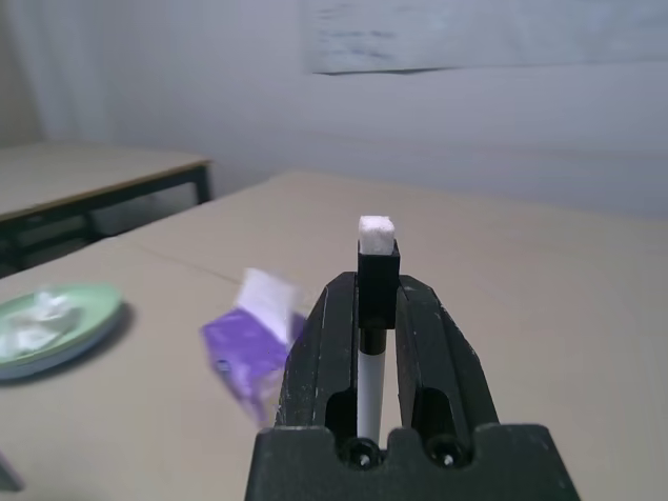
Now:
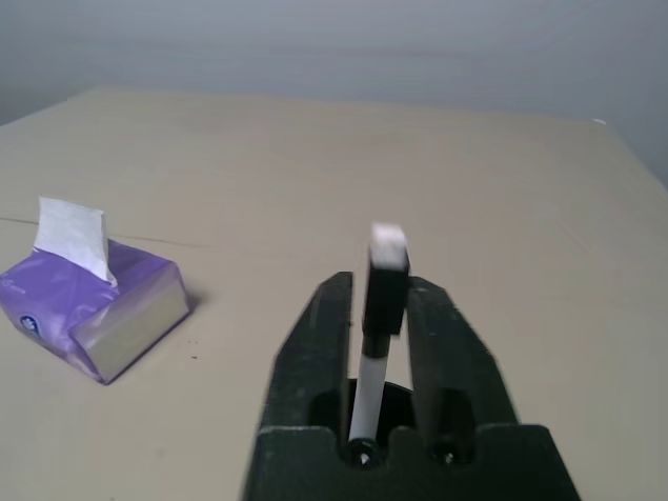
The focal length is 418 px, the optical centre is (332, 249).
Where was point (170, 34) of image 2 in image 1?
[356, 129]
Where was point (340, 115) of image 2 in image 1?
[506, 213]
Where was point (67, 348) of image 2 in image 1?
[245, 394]
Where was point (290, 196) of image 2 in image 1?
[448, 289]
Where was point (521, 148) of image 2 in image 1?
out of view
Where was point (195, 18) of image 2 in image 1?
[379, 117]
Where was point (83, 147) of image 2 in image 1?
[275, 221]
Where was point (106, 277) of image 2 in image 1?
[286, 341]
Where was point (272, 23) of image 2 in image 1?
[448, 122]
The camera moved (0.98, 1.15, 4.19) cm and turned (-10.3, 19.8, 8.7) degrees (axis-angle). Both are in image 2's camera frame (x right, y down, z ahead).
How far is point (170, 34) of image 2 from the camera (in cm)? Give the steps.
Same point in image 1: (356, 129)
Lens distortion: small
Without the rotation = (356, 129) rotated by (10.3, -19.8, -8.7) degrees = (177, 42)
Shift in y = 42 - 34 = 8 px, too small to triangulate
Depth: about 133.4 cm
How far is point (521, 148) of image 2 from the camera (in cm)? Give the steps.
Same point in image 1: out of view, so can't triangulate
Depth: about 72.4 cm
